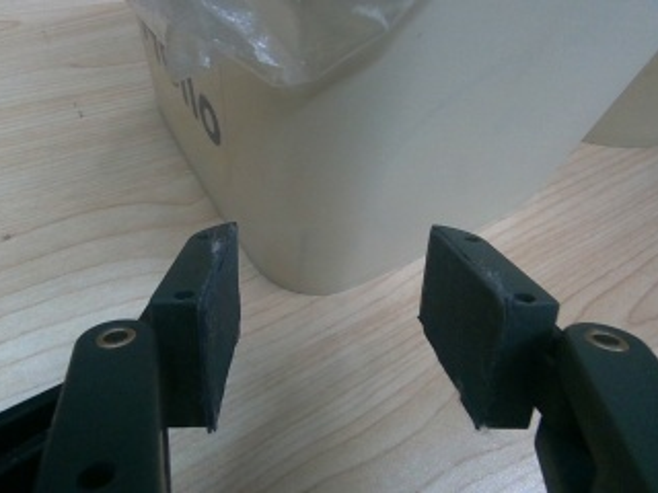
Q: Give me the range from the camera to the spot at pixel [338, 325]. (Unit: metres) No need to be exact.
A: Depth: 0.15m.
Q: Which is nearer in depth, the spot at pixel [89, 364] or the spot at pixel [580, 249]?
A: That's the spot at pixel [89, 364].
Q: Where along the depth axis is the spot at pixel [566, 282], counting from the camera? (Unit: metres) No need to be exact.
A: Roughly 0.18m from the viewpoint.
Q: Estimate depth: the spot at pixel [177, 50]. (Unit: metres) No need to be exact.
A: It's about 0.08m away.
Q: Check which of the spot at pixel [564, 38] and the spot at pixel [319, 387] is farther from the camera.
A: The spot at pixel [319, 387], I'd say.
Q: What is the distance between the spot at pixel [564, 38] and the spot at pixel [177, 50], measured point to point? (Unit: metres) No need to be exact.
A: approx 0.09m
